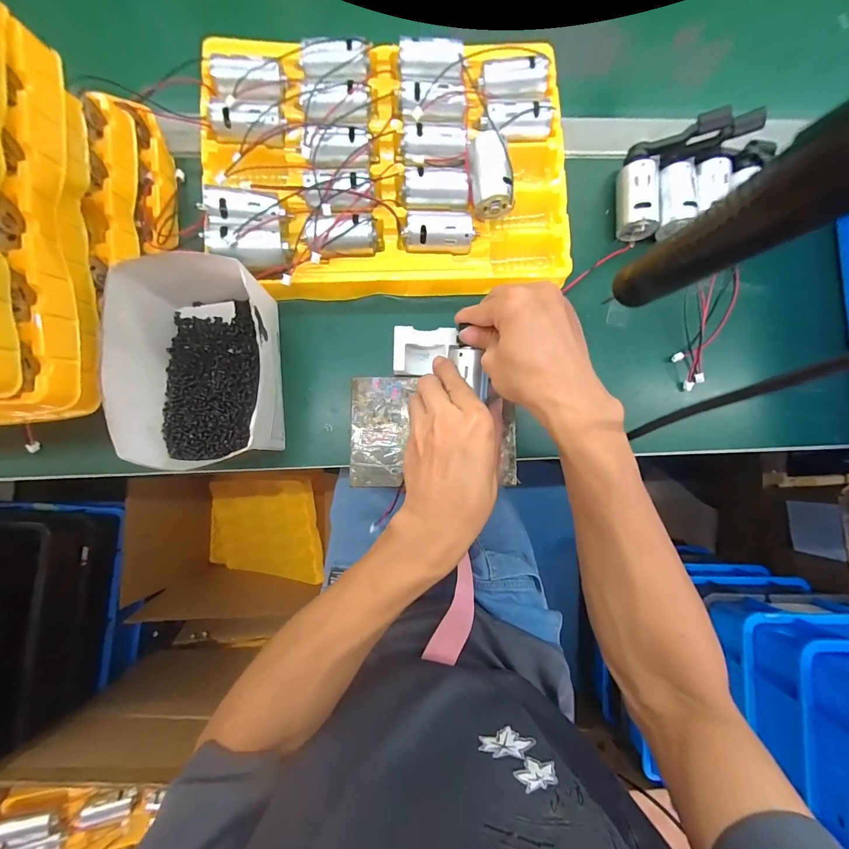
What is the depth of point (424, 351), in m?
0.324
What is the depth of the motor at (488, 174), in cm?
32.9
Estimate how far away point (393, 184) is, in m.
0.314
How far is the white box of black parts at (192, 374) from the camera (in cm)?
30.3
